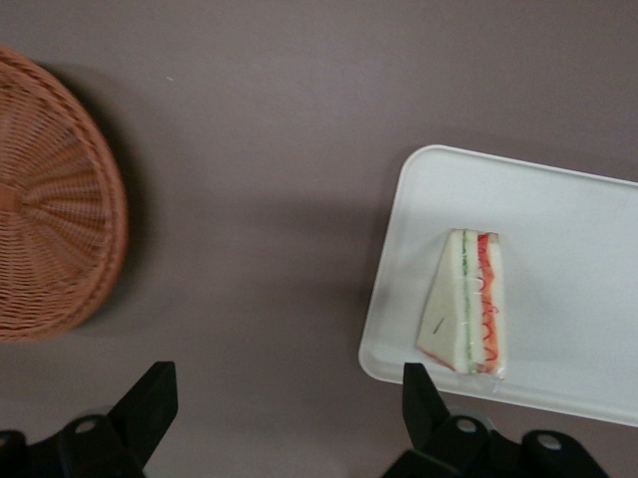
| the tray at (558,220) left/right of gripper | Right. |
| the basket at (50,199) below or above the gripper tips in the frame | Above. |
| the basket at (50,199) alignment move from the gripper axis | Left: 10.5 inches; up: 2.3 inches. |
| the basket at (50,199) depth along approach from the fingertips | 9.8 inches. |
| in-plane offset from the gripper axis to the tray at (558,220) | Right: 10.1 inches; up: 1.5 inches. |
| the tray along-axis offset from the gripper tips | 9.4 inches. |
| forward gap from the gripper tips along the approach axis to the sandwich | 7.0 inches. |
